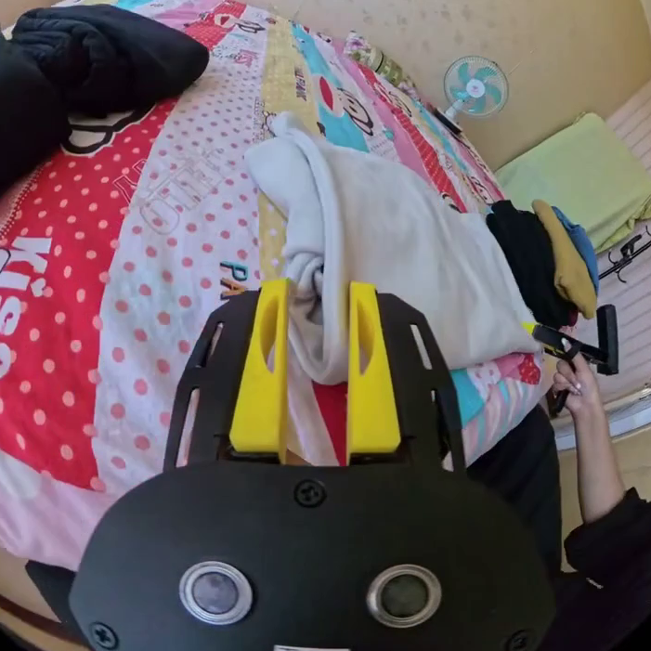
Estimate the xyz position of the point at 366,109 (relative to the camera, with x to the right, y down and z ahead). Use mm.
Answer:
(129, -656, 624)

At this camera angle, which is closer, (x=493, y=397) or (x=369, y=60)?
(x=493, y=397)

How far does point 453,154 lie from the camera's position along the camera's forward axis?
39.81 inches

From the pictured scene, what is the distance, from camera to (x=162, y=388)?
16.4 centimetres

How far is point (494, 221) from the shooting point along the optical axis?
30.71 inches

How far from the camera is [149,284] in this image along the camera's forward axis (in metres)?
0.184

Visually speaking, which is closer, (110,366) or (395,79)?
(110,366)

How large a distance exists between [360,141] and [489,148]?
2418 mm

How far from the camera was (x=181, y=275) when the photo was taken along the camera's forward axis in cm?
20.2

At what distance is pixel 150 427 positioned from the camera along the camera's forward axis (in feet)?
0.494

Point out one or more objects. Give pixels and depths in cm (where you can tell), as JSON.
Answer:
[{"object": "patterned bedspread", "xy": [59, 355]}, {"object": "small fan", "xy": [474, 86], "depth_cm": 106.1}, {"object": "white shirt", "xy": [393, 244]}]

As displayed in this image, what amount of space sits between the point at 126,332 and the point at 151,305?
0.100 ft

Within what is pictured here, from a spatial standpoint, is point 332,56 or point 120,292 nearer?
point 120,292

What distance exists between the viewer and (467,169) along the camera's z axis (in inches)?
40.62

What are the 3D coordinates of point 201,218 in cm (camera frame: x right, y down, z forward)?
(-12.4, -10.3, 22.9)

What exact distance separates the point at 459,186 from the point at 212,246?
3.024ft

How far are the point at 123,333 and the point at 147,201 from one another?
0.137 m

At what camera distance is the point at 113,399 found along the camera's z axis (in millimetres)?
142
